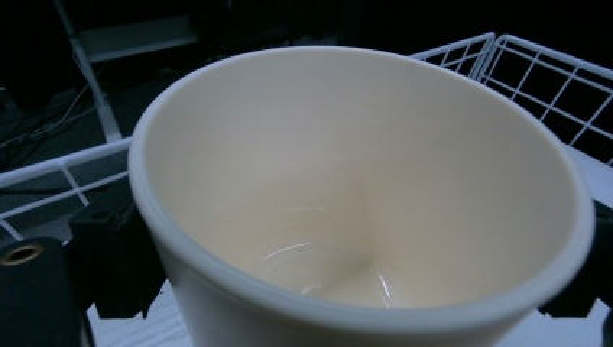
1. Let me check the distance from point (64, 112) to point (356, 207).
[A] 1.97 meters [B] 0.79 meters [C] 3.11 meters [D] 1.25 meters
A
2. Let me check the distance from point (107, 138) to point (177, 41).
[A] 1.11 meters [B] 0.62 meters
B
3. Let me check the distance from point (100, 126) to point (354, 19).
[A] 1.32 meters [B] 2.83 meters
A
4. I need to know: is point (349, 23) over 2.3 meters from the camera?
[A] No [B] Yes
A
